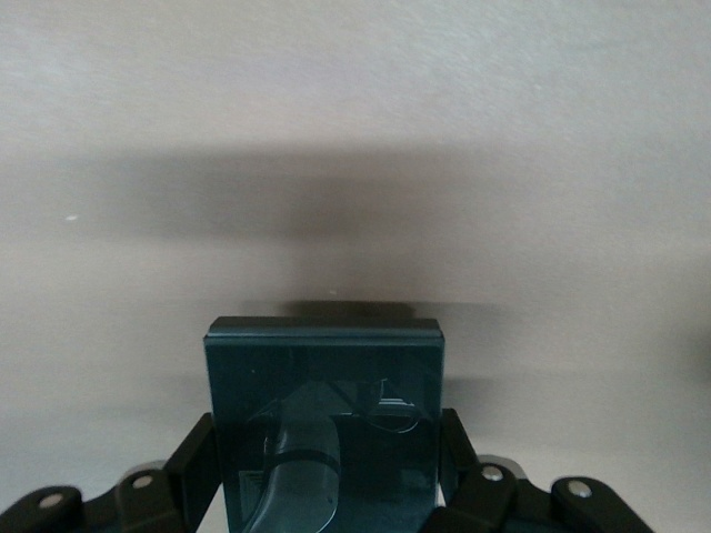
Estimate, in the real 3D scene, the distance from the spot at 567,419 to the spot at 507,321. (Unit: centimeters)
4.8 centimeters
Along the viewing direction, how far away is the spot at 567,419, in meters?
0.162 meters
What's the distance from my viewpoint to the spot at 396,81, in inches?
5.1 inches
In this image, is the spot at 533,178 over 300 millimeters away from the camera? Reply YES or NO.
NO
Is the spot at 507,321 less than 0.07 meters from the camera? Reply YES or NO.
NO
